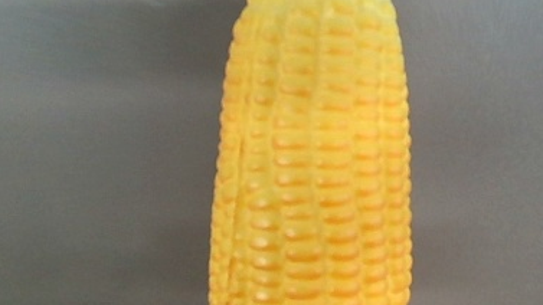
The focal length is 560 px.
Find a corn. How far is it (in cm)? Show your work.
Pixel: (308, 268)
Edge pixels: (216, 177), (409, 184)
Size in the image = √((409 − 216)² + (184 − 177)²) = 193 px
Real size ≈ 4.5 cm
Depth = focal length × real size / size in the image = 560 × 4.5 / 193 = 13.1 cm
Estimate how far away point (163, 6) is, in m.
0.205
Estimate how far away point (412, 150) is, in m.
0.217
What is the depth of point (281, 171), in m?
0.122
